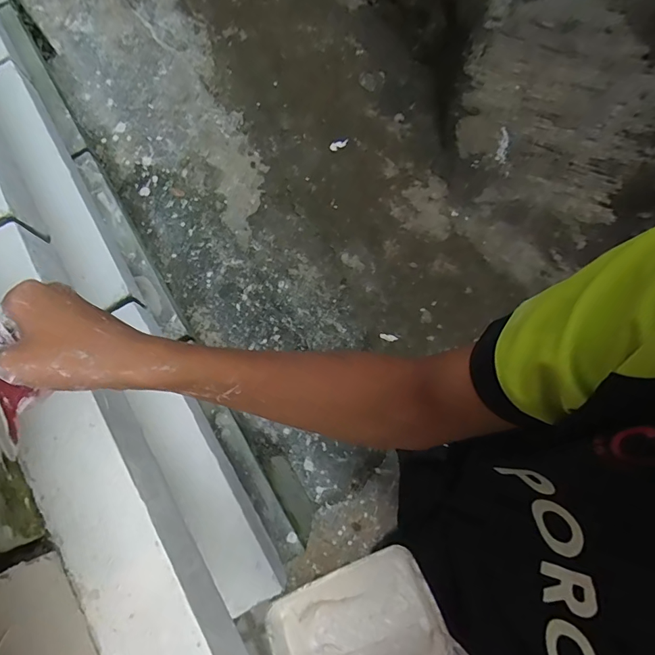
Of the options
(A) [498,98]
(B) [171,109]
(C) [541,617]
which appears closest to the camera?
(C) [541,617]

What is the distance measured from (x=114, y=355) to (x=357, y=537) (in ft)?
4.392

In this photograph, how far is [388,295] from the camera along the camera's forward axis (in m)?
1.602

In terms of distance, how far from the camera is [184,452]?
0.642 m

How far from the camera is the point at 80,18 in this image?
179.1cm

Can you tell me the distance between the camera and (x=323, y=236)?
65.34 inches

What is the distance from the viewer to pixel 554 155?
157.8 centimetres

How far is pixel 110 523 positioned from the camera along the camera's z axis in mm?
372

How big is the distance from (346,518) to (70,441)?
1193 millimetres

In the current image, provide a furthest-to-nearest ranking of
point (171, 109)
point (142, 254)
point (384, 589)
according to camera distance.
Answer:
1. point (171, 109)
2. point (142, 254)
3. point (384, 589)

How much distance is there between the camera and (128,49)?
1.803 metres

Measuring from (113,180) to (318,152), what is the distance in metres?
0.841

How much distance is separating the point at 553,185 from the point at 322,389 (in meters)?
1.587

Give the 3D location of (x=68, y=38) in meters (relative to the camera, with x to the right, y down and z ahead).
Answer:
(-1.116, -1.238, 1.775)

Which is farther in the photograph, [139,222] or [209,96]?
[209,96]

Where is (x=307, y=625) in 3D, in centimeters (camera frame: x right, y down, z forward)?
(-2.2, 32.3, 44.2)

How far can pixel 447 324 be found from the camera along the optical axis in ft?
5.186

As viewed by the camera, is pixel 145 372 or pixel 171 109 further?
pixel 171 109

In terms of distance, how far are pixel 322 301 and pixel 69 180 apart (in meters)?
0.965

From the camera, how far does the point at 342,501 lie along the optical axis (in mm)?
1419

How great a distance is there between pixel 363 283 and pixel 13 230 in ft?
4.138

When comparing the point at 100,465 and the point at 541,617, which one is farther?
the point at 100,465

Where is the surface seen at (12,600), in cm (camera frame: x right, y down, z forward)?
(-23.7, 20.5, 29.1)
